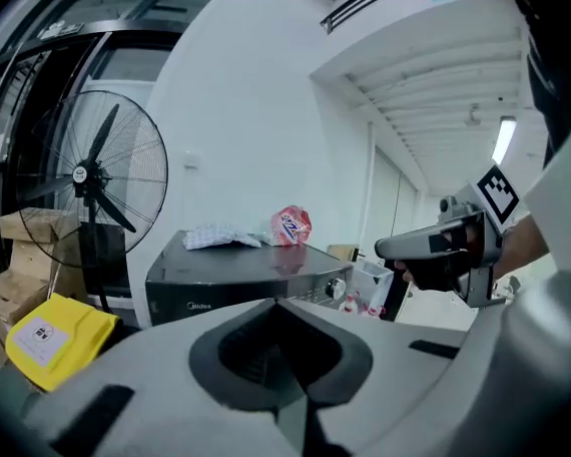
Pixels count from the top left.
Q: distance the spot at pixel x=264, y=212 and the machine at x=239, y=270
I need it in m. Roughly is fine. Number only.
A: 0.83
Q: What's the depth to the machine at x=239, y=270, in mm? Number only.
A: 352
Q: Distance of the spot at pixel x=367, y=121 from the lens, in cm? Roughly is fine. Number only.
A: 176
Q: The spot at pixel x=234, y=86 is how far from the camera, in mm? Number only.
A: 826
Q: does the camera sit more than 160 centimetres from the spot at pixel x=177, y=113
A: Nope.
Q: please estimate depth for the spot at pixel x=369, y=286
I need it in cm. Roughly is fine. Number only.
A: 138
